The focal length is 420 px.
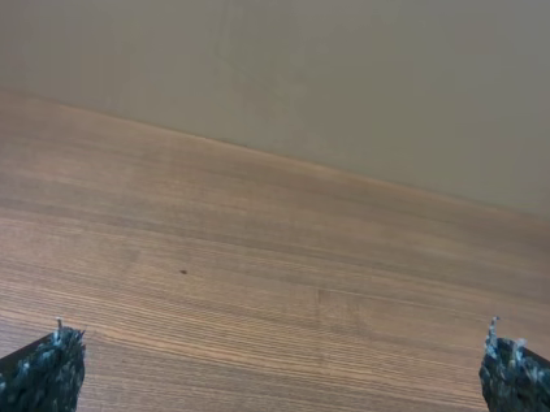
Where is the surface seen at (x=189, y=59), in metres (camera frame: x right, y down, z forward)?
(-0.115, -0.197, 0.570)

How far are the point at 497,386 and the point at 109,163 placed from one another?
0.48 m

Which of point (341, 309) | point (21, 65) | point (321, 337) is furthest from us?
point (21, 65)

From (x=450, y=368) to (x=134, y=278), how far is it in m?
0.27

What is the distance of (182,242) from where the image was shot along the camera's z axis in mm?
402

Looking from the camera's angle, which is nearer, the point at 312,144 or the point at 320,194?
the point at 320,194

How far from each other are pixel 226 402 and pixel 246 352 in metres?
0.04

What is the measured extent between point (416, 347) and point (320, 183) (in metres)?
0.28

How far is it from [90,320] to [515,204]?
2.090 ft

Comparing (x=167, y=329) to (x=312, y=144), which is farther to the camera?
(x=312, y=144)

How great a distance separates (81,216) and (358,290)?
27.0 centimetres

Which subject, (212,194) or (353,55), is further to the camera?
(353,55)

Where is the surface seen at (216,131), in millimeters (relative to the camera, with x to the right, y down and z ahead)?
(-85, -108, 621)

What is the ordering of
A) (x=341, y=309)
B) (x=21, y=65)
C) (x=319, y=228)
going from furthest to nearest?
(x=21, y=65) → (x=319, y=228) → (x=341, y=309)

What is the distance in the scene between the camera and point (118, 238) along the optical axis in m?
0.39

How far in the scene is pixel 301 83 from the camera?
22.86 inches

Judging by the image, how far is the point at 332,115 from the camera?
23.68 inches

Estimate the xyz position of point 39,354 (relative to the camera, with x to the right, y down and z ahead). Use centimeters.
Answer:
(-4.5, 2.8, 8.1)

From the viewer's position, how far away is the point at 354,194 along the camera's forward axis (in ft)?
1.90

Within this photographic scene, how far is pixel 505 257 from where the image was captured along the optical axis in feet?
1.72

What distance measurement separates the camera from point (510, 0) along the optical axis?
1.691ft

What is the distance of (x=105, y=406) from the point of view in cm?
25.2

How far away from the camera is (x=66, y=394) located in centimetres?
9.0
